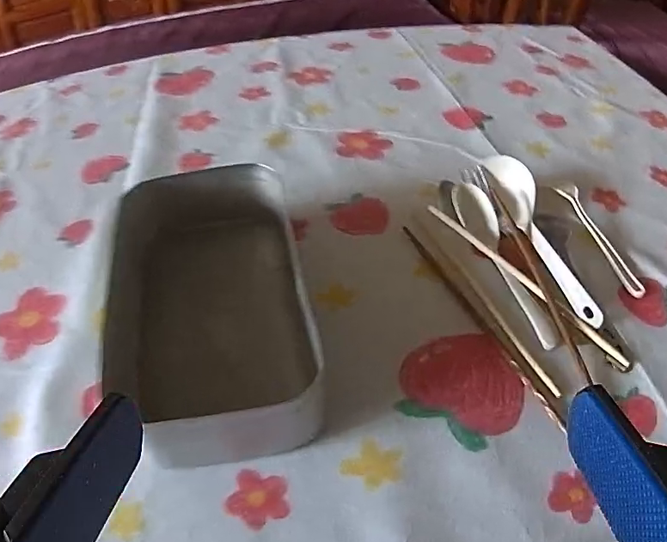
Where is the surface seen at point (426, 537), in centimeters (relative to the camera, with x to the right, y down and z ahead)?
(4.8, 14.1, 25.1)

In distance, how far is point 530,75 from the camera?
62.3 centimetres

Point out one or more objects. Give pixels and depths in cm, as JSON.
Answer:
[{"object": "strawberry-print tablecloth", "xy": [357, 521], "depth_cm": 26.0}, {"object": "empty grey metal tin", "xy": [210, 306], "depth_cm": 36.7}]

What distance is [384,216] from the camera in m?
0.432

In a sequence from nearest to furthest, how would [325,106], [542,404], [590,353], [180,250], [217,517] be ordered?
[217,517] < [542,404] < [590,353] < [180,250] < [325,106]

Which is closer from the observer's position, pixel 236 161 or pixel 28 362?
pixel 28 362

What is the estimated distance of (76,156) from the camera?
1.700ft

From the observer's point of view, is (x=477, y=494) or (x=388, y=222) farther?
(x=388, y=222)

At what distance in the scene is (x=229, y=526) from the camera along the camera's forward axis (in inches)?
10.18

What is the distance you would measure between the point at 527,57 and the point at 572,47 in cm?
10.8

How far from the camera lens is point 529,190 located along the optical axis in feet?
1.341

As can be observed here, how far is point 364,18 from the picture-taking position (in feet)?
3.471

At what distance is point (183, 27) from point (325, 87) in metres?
0.680

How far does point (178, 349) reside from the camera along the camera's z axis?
0.341m

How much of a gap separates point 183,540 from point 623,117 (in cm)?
62.2

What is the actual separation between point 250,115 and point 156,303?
271 mm

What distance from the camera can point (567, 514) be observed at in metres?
0.251

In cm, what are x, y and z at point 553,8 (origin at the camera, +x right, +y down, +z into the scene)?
(45.0, -53.7, 92.0)
